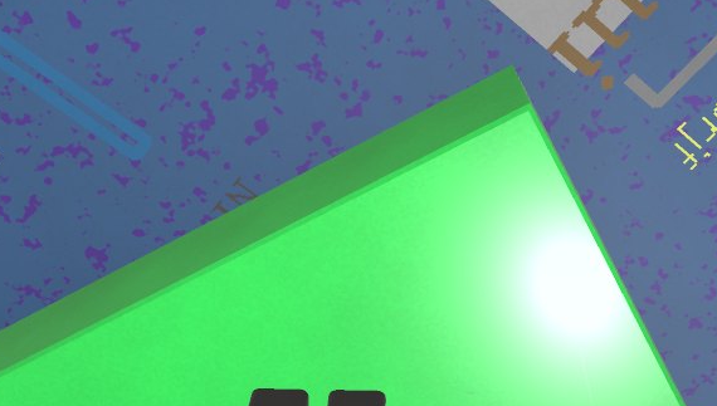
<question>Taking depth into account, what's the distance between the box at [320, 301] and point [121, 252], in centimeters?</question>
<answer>5.0 cm</answer>
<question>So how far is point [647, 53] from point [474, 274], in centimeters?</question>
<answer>5.4 cm</answer>
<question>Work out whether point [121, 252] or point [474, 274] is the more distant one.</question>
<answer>point [121, 252]</answer>
